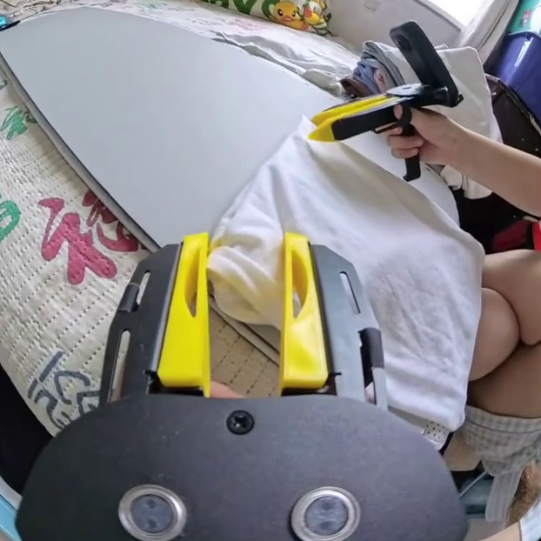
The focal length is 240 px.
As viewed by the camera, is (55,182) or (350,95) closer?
(55,182)

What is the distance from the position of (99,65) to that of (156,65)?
10.6 cm

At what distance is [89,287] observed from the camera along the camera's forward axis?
153mm

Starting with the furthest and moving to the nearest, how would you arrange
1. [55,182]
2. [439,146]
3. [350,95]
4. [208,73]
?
[350,95], [208,73], [439,146], [55,182]

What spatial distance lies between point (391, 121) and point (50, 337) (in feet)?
1.197

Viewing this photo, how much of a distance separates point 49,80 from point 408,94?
52.7 cm

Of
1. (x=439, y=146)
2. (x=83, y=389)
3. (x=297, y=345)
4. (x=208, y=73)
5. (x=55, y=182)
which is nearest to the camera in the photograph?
(x=297, y=345)

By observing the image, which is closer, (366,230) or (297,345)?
(297,345)

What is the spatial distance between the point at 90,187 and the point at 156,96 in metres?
0.179

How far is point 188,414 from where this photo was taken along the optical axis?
0.051 m

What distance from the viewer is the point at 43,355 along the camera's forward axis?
0.125 meters

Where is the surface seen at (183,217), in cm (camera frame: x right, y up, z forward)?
(-7.3, 4.3, 19.5)

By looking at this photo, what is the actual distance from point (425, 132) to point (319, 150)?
0.442ft

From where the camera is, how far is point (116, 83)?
24.3cm

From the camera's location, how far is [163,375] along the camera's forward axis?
0.208 feet

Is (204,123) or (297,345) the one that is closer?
(297,345)

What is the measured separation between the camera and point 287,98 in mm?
348

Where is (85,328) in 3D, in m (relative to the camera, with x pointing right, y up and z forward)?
(-0.129, -0.046, 0.142)

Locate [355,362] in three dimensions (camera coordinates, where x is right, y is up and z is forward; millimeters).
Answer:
(26, -28, 71)

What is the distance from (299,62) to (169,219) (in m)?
0.587

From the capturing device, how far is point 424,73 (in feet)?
0.612

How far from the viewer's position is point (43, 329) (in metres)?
0.130

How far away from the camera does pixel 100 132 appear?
20.0 cm
